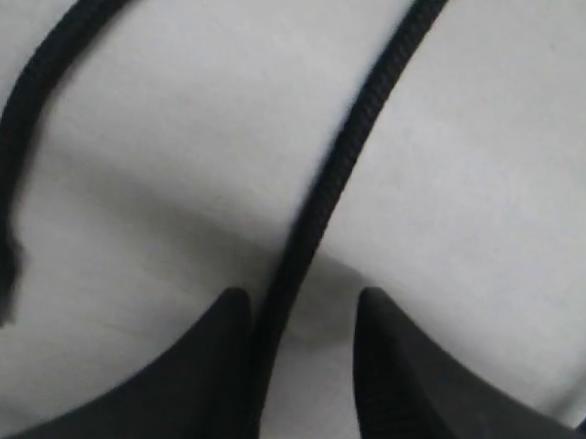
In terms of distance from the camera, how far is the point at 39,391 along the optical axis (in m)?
0.124

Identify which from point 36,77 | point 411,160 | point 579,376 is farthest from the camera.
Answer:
point 579,376

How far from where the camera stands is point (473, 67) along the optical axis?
12.5 centimetres

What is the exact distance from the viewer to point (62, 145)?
0.114 metres

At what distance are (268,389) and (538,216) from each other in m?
0.084

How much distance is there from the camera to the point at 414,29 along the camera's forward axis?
0.116 metres

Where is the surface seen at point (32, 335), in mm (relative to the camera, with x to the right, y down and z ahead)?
(-62, 27, 121)

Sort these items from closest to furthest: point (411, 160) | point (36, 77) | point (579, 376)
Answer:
point (36, 77) → point (411, 160) → point (579, 376)

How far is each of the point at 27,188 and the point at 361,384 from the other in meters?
0.086

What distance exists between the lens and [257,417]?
131 mm

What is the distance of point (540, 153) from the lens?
131 millimetres

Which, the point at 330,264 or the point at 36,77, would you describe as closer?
the point at 36,77

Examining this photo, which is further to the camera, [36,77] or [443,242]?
[443,242]

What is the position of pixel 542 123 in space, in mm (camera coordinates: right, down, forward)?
(64, -25, 130)

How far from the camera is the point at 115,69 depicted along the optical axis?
0.112 metres

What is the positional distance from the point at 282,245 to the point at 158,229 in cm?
3.0

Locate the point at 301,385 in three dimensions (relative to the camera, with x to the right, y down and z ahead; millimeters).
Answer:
(2, 43, 134)

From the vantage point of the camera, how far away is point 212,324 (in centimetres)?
9.6

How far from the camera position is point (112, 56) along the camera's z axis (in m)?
0.112

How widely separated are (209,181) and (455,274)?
0.069 metres

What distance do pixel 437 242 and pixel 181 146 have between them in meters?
0.069

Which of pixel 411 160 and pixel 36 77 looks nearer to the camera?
pixel 36 77

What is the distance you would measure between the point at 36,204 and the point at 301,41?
0.233 ft
